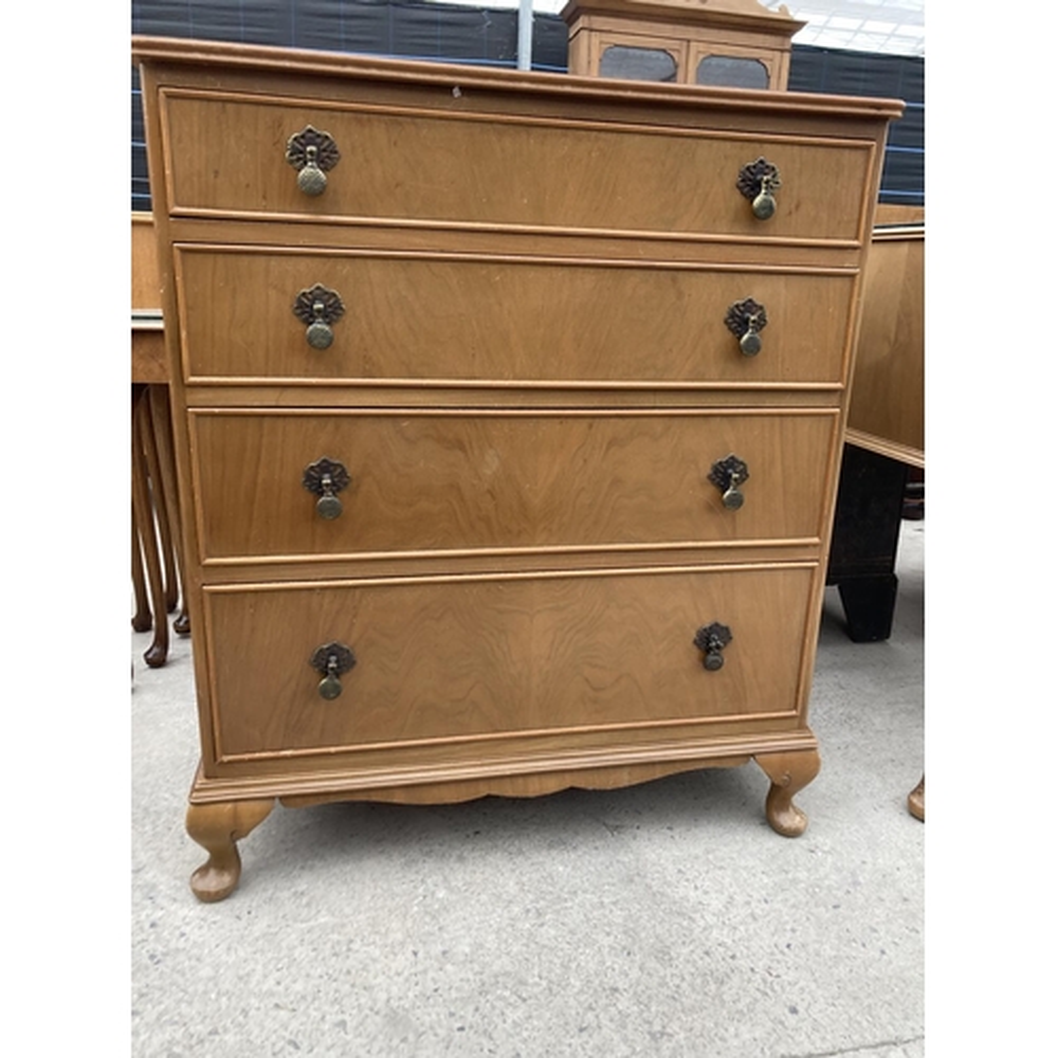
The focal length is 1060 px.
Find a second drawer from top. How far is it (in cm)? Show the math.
Pixel: (502, 322)
Edge pixels: (185, 309), (845, 329)
Size in the image = sqrt((845 - 185)^2 + (329 - 309)^2) = 660 px
Physical size: about 72.3 cm
Depth = focal length * physical size / size in the image = 1060 * 72.3 / 660 = 116.1 cm
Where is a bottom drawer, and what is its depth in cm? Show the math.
Pixel: (502, 654)
Edge pixels: (210, 671), (803, 637)
Size in the image = sqrt((803 - 210)^2 + (671 - 637)^2) = 594 px
Physical size: about 71.1 cm
Depth = focal length * physical size / size in the image = 1060 * 71.1 / 594 = 126.9 cm
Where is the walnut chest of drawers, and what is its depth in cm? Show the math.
Pixel: (496, 420)
Edge pixels: (477, 794), (521, 77)
Size in the image = sqrt((521 - 477)^2 + (794 - 77)^2) = 718 px
Physical size: about 80.8 cm
Depth = focal length * physical size / size in the image = 1060 * 80.8 / 718 = 119.3 cm
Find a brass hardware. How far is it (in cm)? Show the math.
Pixel: (312, 159)
Edge pixels: (309, 125), (316, 195)
Size in the image = sqrt((316 - 309)^2 + (195 - 125)^2) = 70 px
Physical size: about 7.1 cm
Depth = focal length * physical size / size in the image = 1060 * 7.1 / 70 = 107.5 cm
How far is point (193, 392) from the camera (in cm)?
111.7
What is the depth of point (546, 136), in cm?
111.4
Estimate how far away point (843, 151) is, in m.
1.17
